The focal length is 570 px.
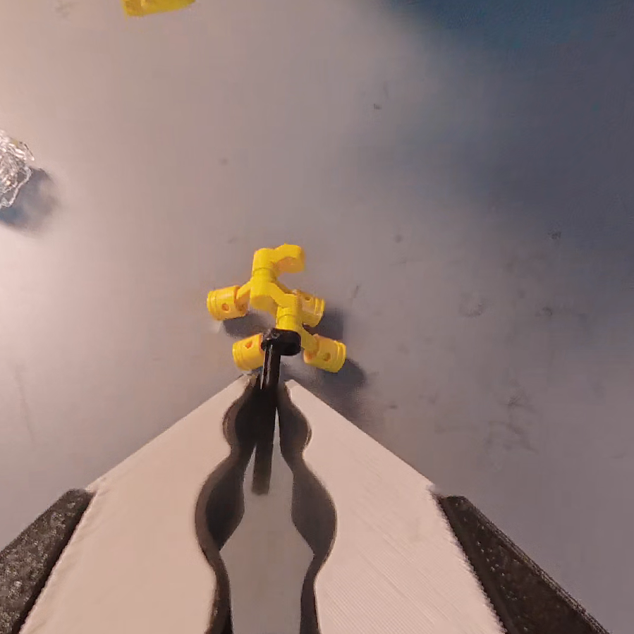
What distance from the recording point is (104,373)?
178 mm

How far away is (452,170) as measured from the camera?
0.724ft

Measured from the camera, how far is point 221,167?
218 mm

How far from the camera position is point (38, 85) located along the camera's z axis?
233 millimetres

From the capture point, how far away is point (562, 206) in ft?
0.705

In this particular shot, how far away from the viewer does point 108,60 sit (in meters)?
0.239

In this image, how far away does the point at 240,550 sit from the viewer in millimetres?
154

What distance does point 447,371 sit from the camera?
0.603 feet

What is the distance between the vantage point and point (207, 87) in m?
0.235
